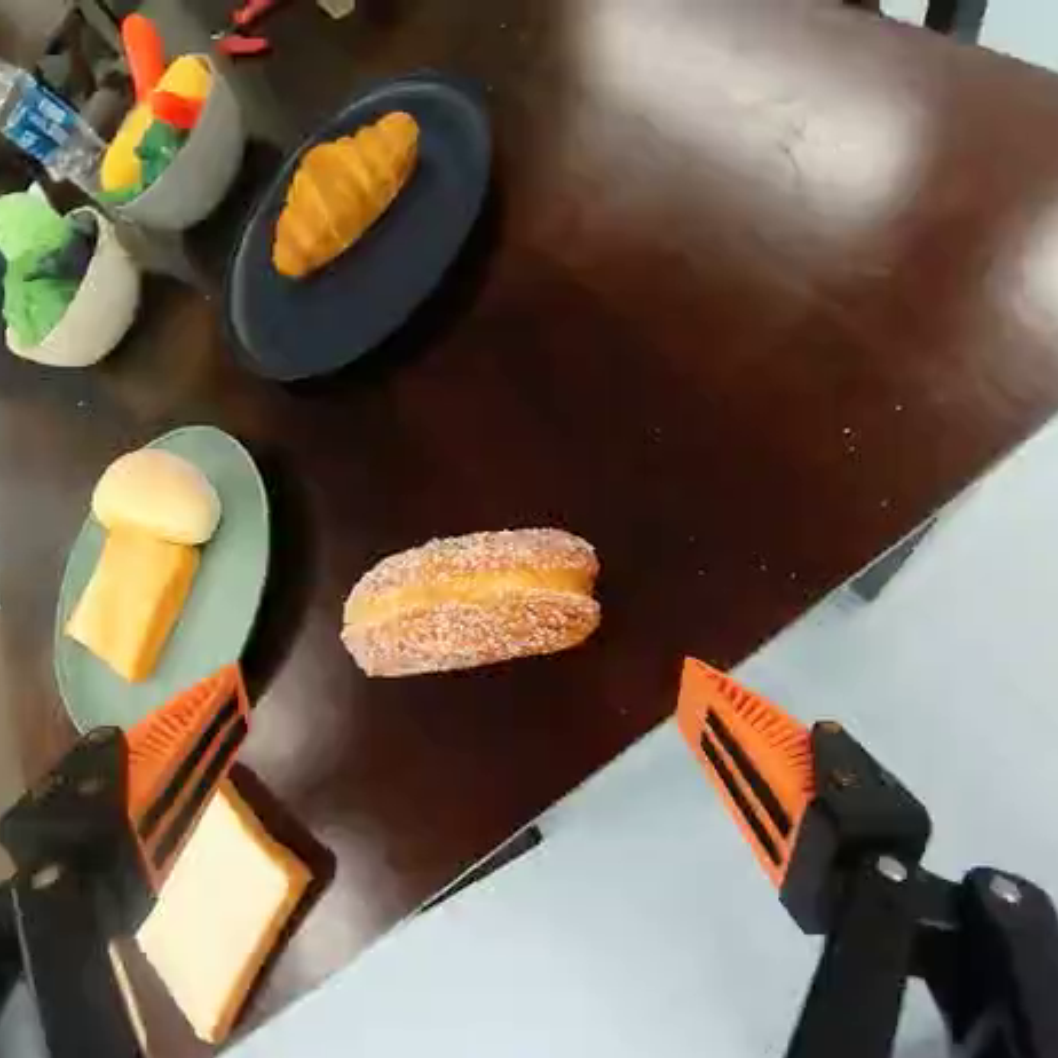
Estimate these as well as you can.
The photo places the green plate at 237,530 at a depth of 39.3cm.
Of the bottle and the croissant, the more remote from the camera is the bottle.
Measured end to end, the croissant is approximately 13.6cm.
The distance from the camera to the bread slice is 29.7cm.
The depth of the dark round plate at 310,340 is 40.4cm.
